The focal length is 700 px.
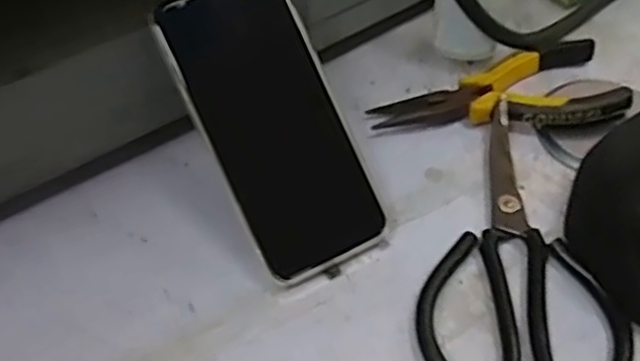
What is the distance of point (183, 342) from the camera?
1.164 ft

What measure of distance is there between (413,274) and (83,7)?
1.037ft

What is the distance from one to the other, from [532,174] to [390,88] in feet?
0.361

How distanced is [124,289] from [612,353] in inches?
10.06

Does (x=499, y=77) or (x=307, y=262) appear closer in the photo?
(x=307, y=262)

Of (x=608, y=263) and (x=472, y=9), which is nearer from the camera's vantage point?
(x=608, y=263)

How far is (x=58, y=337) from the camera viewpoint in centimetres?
35.9

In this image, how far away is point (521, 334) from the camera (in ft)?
1.151

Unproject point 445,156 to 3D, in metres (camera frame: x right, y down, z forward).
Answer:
(0.077, -0.014, 0.436)

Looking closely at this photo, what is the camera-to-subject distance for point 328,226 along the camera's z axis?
0.386 meters

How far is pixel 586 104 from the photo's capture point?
43.3cm

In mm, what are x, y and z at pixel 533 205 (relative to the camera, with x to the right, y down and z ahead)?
(125, 15, 413)

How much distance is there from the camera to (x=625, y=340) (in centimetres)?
34.5

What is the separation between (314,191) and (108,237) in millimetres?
122

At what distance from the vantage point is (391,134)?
0.447 m

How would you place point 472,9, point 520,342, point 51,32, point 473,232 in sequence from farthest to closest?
point 51,32 > point 472,9 > point 473,232 > point 520,342

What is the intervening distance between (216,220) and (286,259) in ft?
0.169

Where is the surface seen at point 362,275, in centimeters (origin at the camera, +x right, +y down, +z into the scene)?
(2.3, 5.3, 38.2)

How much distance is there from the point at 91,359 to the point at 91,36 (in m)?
0.262

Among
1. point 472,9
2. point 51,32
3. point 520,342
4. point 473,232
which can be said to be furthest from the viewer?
point 51,32

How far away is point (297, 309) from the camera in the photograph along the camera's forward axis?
1.206 feet

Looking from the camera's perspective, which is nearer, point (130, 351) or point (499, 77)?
point (130, 351)

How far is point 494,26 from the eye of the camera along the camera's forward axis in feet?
1.526
